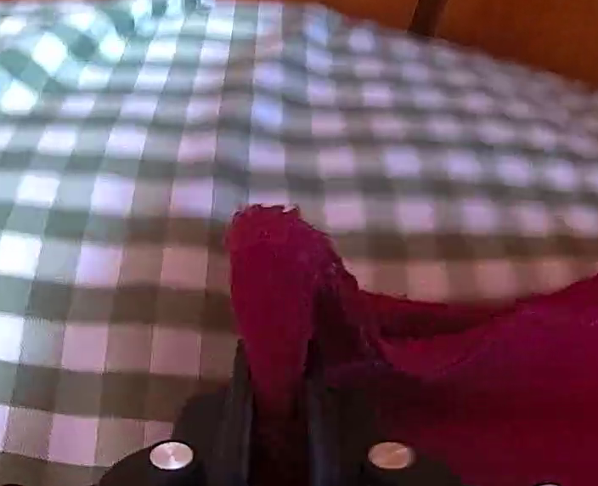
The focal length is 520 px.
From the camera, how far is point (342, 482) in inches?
2.98

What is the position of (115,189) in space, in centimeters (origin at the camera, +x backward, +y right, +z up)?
(-18.0, -6.6, 1.9)

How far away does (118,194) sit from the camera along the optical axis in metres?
0.179

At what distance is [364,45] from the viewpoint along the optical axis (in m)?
0.295

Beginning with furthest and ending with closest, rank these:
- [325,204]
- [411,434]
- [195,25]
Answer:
[195,25]
[325,204]
[411,434]

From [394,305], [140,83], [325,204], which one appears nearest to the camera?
[394,305]

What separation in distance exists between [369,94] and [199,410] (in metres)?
0.204

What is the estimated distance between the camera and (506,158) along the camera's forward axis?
234 millimetres

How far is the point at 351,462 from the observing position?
80mm

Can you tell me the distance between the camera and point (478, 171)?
0.735 ft

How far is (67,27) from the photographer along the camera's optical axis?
8.81 inches

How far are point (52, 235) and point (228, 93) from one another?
4.19 inches

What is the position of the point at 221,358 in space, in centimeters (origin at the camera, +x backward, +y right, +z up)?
(-15.2, -2.3, -3.4)

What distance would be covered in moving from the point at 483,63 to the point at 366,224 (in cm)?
19.0

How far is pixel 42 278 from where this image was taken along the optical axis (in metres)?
0.155

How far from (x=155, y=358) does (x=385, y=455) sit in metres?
0.089

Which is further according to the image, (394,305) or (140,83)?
(140,83)

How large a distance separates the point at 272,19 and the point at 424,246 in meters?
0.178

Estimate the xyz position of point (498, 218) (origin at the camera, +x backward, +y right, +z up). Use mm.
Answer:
(-208, 83, 10)

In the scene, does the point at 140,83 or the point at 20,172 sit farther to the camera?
the point at 140,83

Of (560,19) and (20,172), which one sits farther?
(560,19)

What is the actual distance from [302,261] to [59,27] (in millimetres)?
192

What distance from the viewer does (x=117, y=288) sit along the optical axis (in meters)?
0.158
